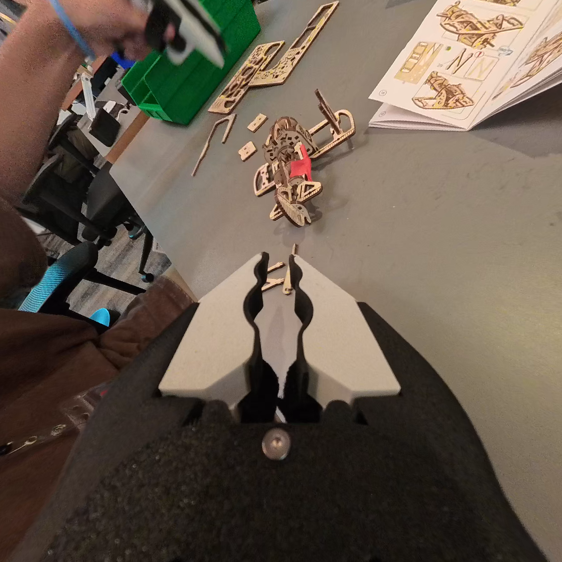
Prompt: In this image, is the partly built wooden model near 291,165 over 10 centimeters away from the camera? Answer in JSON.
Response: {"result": true}

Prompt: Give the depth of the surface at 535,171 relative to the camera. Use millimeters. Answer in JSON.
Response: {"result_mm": 155}

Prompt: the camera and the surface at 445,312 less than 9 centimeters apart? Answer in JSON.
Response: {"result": false}

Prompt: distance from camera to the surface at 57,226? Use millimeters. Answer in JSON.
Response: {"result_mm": 1094}

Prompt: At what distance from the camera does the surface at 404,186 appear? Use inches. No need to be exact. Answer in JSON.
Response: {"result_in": 8}

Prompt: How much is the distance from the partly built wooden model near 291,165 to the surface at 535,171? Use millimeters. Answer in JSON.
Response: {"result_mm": 174}

